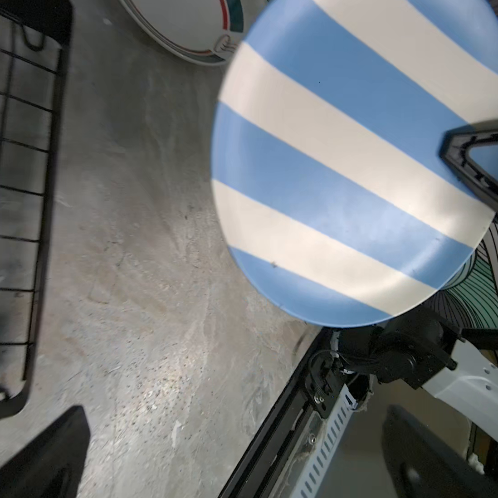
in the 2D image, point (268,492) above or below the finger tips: Below.
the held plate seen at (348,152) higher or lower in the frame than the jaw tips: Higher.
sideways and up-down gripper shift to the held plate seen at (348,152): 7.0 cm right; 5.1 cm up.
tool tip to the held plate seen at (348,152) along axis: 12.5 cm.
